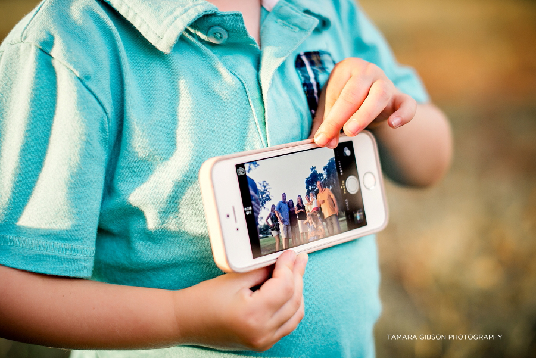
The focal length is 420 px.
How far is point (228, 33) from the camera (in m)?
0.28
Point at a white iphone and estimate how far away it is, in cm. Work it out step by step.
Location: (292, 199)
Endpoints: (208, 220), (381, 179)
Apparent size = √((381 - 208)² + (220 - 179)²) = 178 px
Actual size ≈ 12.2 cm
Distance = focal length × actual size / apparent size = 420 × 12.2 / 178 = 28.8 cm
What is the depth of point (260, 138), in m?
0.28
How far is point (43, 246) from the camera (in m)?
0.23
